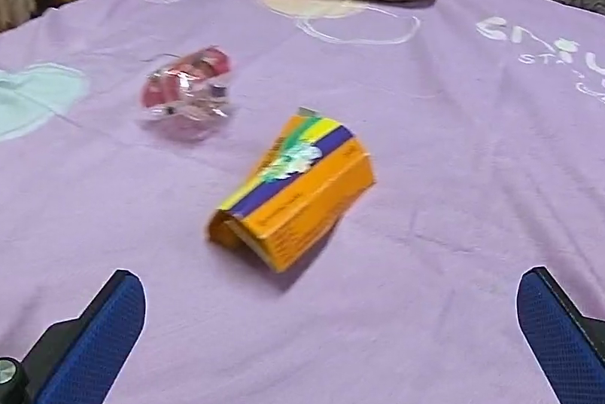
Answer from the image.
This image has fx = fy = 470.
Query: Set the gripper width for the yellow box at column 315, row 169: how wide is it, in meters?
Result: 0.053 m
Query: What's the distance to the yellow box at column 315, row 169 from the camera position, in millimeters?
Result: 257 mm
